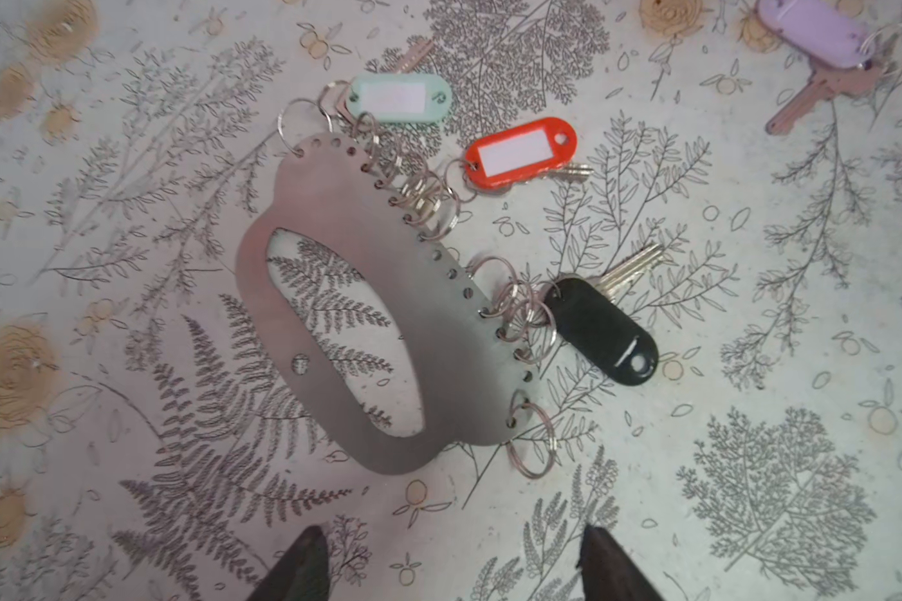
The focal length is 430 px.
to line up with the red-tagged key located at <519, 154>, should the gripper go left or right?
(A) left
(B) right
(B) right
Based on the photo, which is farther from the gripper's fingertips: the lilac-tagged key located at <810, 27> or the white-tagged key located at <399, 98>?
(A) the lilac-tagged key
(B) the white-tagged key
(A) the lilac-tagged key
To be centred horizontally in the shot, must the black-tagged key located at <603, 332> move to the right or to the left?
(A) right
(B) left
(B) left
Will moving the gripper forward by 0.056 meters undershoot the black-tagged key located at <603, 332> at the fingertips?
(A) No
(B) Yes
(B) Yes
